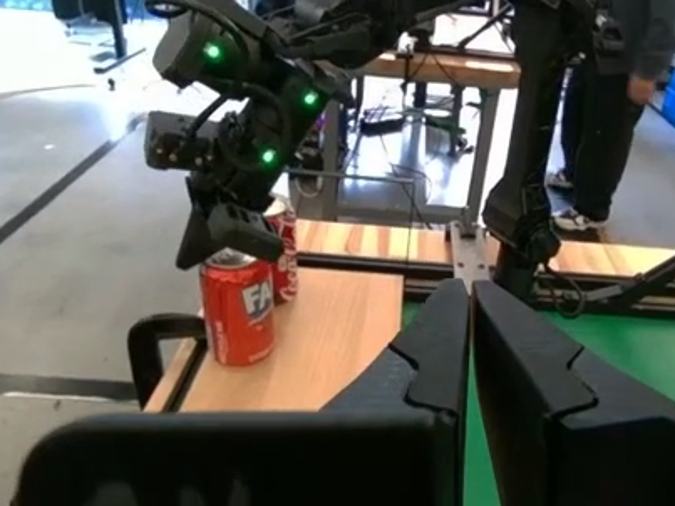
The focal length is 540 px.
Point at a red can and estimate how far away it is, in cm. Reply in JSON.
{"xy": [235, 273], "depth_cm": 49.6}
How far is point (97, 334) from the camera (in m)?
1.737
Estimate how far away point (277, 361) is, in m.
0.560
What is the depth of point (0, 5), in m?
4.120
